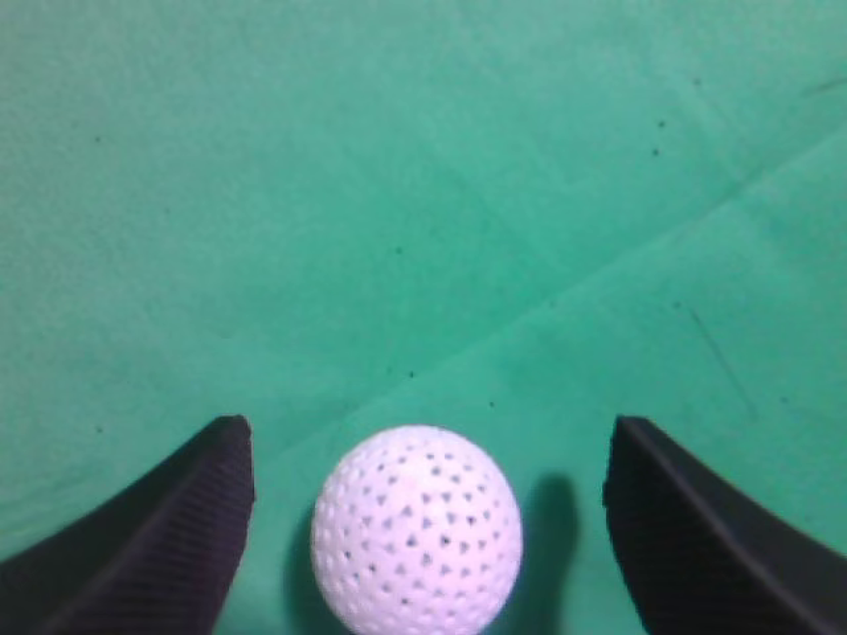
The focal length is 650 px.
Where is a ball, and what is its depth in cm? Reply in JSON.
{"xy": [418, 536], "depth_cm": 11.3}
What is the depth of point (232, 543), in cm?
10.9
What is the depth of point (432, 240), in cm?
15.1
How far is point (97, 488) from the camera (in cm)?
14.9
